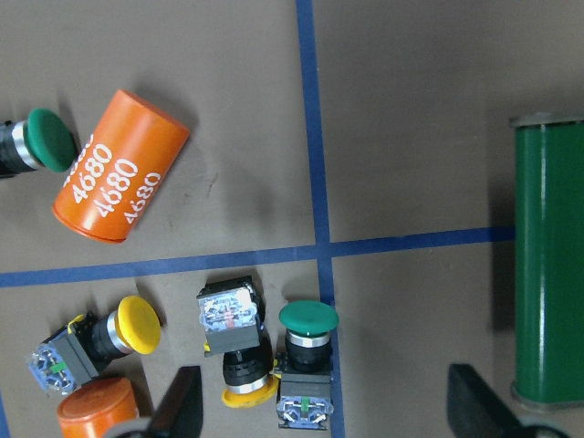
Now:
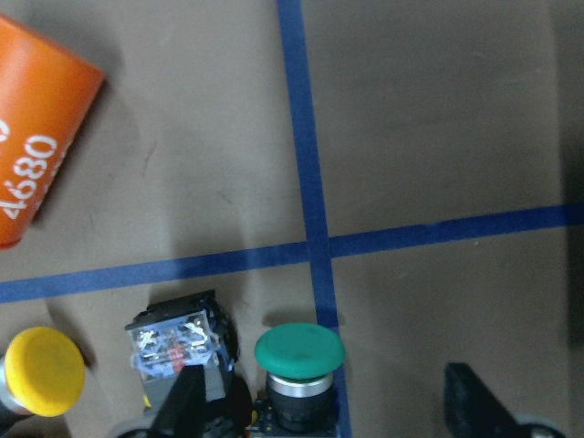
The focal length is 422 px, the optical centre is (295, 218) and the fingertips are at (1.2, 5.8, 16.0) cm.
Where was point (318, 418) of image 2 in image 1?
[320, 363]
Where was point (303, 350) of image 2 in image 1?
[311, 316]
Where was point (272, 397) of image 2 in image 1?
[289, 347]
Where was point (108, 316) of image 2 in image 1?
[176, 290]
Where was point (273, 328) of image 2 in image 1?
[290, 303]
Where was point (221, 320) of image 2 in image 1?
[256, 296]
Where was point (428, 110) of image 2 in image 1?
[400, 161]
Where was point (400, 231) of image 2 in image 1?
[379, 240]
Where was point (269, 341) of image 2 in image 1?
[288, 310]
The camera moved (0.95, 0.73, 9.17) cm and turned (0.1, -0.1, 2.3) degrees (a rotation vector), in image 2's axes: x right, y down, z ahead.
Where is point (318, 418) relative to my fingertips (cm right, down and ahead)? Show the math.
Match in image 1: (320, 363)
Lens distortion: small
Corrected for the turn = (320, 363) rotated by (-0.1, 0.1, -2.3) degrees = (327, 363)
Disparity in y = 363 - 418 = -55 px
Pixels from centre = 363 - 218 = 145 px
Depth = (focal length * move down - pixels from centre * move ahead) / disparity = (422 * 0.73 - 145 * 9.17) / (-55) = (308.06 - 1329.65) / (-55) = -1021.59 / (-55) = 18.6 cm
Right of the camera = (x - centre x) * depth / focal length = (318 - 295) * 18.6 / 422 = 1.0 cm
Down from the camera = (y - centre y) * depth / focal length = (418 - 218) * 18.6 / 422 = 8.8 cm
Offset = (right, down, depth) - fingertips = (1.0, 8.8, 18.6) - (1.2, 5.8, 16.0) = (-0.2, 3.0, 2.6) cm
Would the fingertips close on that exact spot? no
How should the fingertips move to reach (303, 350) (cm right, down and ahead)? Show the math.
Match in image 1: (311, 316)
Lens distortion: small
Corrected for the turn = (311, 316) rotated by (-0.1, 0.1, -2.3) degrees = (316, 316)
Disparity in y = 316 - 350 = -34 px
Pixels from centre = 316 - 218 = 98 px
Depth = (focal length * move down - pixels from centre * move ahead) / disparity = (422 * 0.73 - 98 * 9.17) / (-34) = (308.06 - 898.66) / (-34) = -590.6 / (-34) = 17.4 cm
Right of the camera = (x - centre x) * depth / focal length = (303 - 295) * 17.4 / 422 = 0.3 cm
Down from the camera = (y - centre y) * depth / focal length = (350 - 218) * 17.4 / 422 = 5.4 cm
Offset = (right, down, depth) - fingertips = (0.3, 5.4, 17.4) - (1.2, 5.8, 16.0) = (-0.9, -0.4, 1.4) cm
Would the fingertips close on that exact spot? maybe
